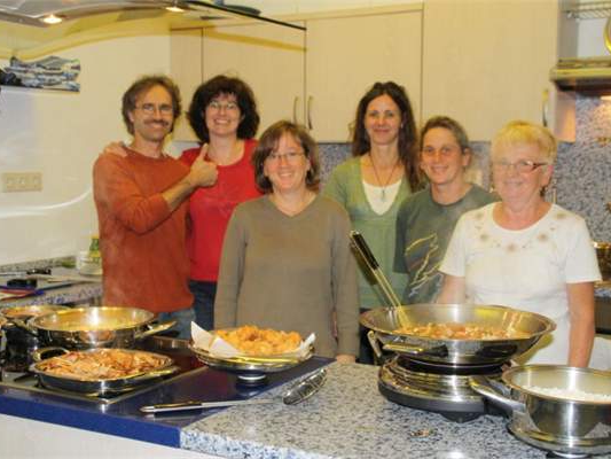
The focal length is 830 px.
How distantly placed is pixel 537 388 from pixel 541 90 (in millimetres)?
2228

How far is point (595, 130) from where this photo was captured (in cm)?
395

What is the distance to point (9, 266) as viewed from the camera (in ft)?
12.3

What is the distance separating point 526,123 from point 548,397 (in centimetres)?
109

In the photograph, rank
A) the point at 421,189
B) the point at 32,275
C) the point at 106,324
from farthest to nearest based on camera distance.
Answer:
the point at 32,275 → the point at 421,189 → the point at 106,324

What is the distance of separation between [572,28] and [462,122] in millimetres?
661

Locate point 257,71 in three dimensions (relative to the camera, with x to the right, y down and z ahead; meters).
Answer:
(-0.25, -0.80, 4.23)

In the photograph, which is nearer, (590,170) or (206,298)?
(206,298)

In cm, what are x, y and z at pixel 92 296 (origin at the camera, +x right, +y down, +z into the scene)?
(-89, 28, 347)

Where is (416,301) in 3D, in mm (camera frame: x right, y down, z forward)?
(381, 245, 2834)

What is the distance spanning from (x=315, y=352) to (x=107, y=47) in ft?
7.80

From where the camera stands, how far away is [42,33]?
2.34 m

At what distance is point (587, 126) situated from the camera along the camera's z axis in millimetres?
3969

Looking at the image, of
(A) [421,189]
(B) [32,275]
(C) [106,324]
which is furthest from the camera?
(B) [32,275]

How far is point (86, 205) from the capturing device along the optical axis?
4.18 m

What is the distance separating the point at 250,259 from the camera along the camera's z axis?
8.22 feet

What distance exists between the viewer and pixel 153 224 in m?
2.94

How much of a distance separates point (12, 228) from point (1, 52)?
4.22ft

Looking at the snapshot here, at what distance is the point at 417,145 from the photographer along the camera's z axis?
312cm

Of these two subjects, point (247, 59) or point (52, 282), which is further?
point (247, 59)

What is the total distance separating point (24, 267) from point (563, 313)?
2558mm

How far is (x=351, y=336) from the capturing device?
2538 mm

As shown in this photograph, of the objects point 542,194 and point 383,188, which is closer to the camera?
point 383,188
